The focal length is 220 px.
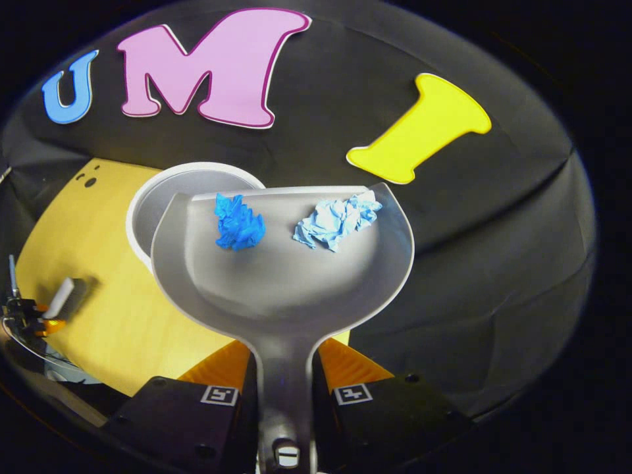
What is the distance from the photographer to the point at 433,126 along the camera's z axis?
0.27 meters

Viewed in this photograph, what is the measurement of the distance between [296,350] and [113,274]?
498 millimetres

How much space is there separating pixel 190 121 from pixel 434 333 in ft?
3.15

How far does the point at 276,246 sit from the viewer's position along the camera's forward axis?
18.4 centimetres

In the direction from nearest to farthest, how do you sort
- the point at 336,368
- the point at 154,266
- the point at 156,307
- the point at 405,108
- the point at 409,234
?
the point at 336,368 → the point at 154,266 → the point at 409,234 → the point at 405,108 → the point at 156,307

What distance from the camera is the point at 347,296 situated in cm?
16.4

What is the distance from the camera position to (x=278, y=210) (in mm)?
194

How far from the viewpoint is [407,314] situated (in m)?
0.66

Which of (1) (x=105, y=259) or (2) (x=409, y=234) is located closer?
(2) (x=409, y=234)

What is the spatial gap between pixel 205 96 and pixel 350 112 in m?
0.25

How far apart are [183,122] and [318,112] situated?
271 millimetres

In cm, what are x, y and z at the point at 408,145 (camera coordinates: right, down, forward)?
(17.4, -18.3, 32.2)

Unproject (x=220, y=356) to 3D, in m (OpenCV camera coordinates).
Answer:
(-0.051, 0.078, 0.092)

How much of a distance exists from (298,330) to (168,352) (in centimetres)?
37.2

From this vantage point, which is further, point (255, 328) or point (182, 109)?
point (182, 109)

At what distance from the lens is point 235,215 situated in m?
0.18

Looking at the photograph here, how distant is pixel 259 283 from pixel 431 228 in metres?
0.54

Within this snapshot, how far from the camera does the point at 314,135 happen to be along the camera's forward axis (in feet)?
1.13

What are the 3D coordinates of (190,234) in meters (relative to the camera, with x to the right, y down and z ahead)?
(-0.119, -0.003, 0.176)

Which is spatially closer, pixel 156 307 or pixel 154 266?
pixel 154 266

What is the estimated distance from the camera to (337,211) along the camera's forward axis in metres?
0.19

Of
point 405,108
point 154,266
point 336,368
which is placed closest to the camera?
point 336,368

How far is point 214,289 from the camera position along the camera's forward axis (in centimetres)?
15.7
